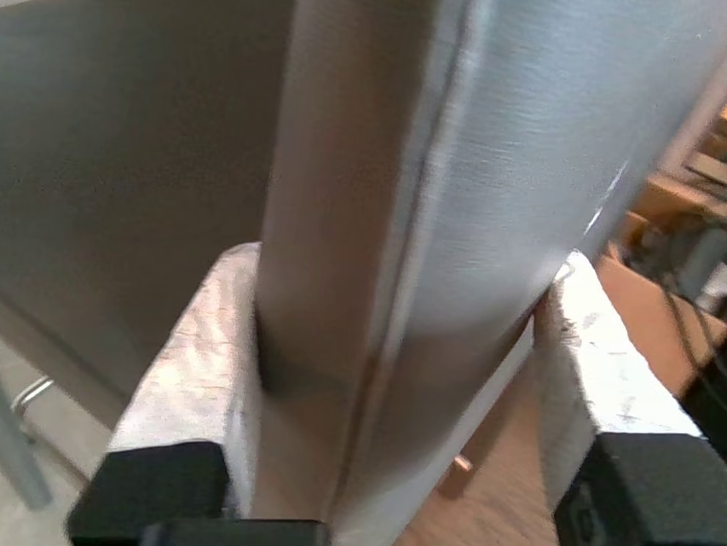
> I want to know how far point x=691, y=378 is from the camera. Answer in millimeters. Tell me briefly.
The depth of point x=691, y=378 is 730 millimeters.
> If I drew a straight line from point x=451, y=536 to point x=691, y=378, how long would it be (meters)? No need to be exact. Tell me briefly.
Measured point to point, point x=451, y=536 and point x=691, y=378 are 0.37 meters apart.
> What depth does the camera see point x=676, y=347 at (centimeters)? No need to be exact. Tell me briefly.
From the viewpoint of this photo, point x=676, y=347 is 74 centimeters away.
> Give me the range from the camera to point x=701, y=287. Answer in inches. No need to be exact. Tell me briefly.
The range from the camera to point x=701, y=287 is 31 inches.
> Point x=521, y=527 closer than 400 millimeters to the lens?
nope
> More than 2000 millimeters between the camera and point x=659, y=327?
nope
